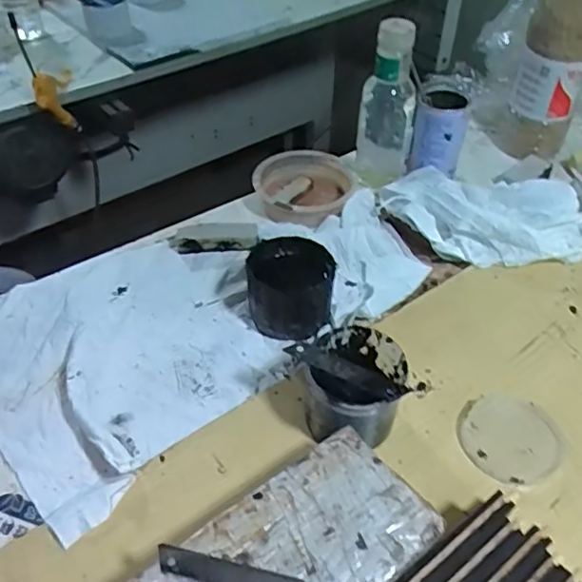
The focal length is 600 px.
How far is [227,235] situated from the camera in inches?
27.69

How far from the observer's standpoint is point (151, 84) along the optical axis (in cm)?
110.3

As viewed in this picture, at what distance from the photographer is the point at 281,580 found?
1.210ft

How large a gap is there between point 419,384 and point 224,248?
27.6 cm

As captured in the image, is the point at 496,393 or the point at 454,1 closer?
the point at 496,393

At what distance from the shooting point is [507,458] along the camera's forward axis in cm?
49.5

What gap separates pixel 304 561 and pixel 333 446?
0.278 feet

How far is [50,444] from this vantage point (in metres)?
0.517

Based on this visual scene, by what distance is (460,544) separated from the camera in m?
0.399

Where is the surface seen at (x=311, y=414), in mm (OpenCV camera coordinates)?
(17, 101, 490)

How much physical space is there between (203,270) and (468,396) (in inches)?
12.35

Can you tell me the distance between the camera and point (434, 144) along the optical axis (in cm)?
75.3

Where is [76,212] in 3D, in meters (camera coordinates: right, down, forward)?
(-0.604, -0.221, 1.692)

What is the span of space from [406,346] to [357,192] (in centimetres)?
23.9

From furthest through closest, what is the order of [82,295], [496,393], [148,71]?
[148,71] → [82,295] → [496,393]

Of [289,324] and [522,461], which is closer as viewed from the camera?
[522,461]

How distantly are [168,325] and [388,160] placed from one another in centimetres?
37.7

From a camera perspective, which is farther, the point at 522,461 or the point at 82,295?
the point at 82,295

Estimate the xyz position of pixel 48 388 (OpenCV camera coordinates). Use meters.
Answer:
(-0.224, 0.090, 0.556)

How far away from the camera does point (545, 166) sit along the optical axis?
2.618ft

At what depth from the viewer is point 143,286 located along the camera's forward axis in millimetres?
656

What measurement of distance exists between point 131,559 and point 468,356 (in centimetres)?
34.5

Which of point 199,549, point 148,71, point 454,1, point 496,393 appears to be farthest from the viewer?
point 454,1
